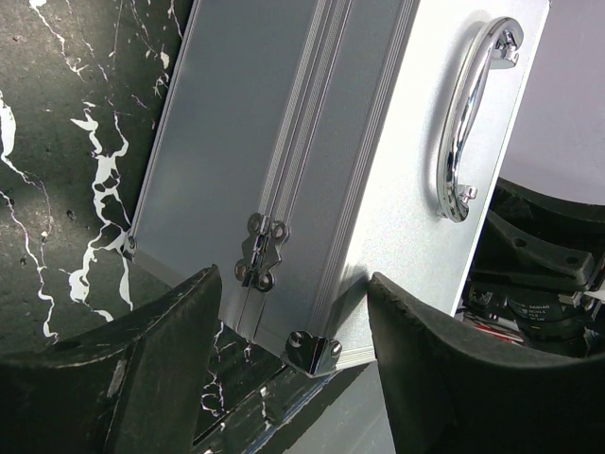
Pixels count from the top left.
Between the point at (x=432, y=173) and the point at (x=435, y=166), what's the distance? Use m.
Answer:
0.003 metres
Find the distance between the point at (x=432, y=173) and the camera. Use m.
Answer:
0.162 metres
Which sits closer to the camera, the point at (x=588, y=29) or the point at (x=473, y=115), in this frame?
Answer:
the point at (x=473, y=115)
